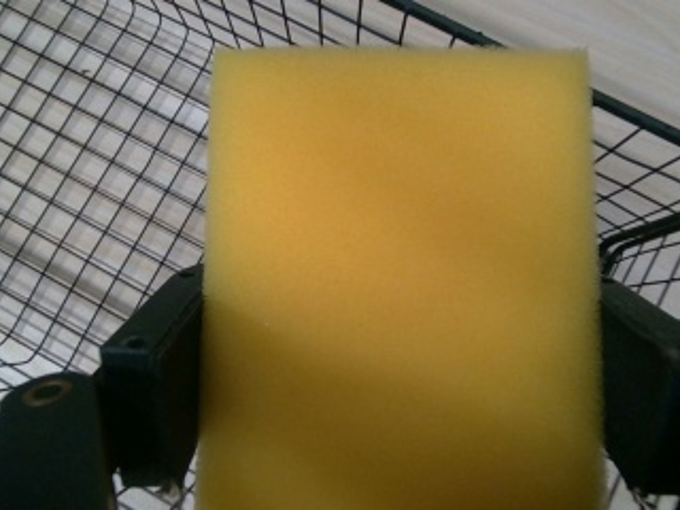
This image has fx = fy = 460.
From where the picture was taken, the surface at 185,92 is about 8.6 inches away.
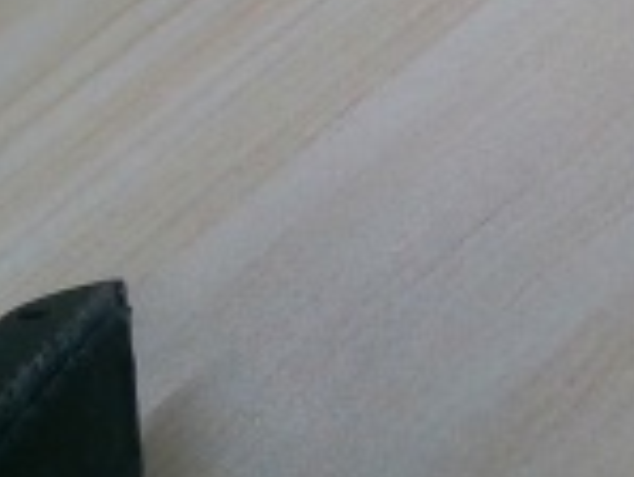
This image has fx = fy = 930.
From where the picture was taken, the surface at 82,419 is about 3.3 inches away.
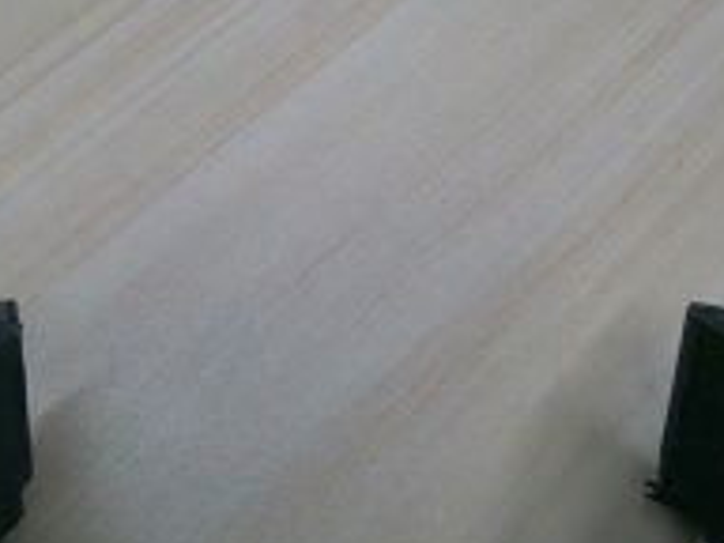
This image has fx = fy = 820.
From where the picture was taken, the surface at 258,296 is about 4.8 inches away.
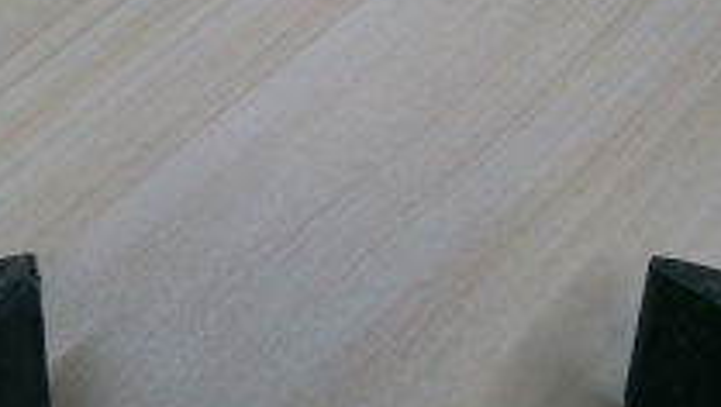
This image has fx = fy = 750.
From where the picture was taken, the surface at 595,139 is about 5.5 inches away.
